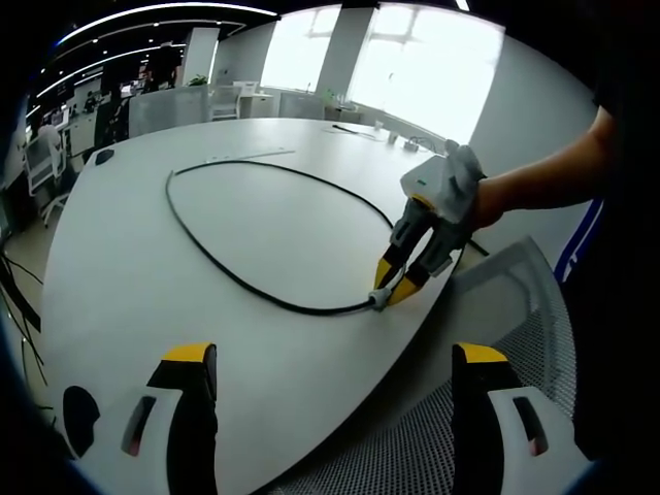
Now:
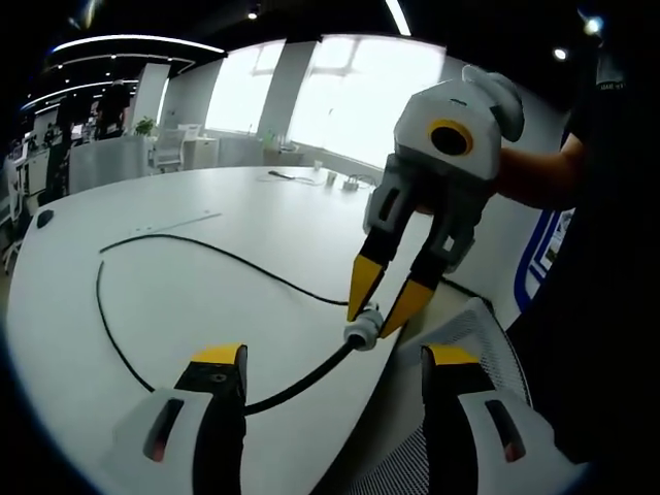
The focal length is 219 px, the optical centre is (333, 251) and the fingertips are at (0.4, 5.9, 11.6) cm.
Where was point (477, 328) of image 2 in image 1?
[526, 258]
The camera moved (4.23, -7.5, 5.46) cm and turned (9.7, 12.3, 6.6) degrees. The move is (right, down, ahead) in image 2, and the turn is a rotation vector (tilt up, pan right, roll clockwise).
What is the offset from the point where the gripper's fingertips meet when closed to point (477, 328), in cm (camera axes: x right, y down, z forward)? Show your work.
Same point in image 1: (526, 258)
Lens distortion: too large to triangulate
Estimated depth ≈ 22.4 cm
Right of the camera ≈ 18.6 cm
Down from the camera ≈ 10.0 cm
Offset = (right, down, depth) − fingertips = (18.6, 10.0, 22.4) − (0.4, 5.9, 11.6) = (18.2, 4.1, 10.8) cm
If I closed now, would that point be between the fingertips? no
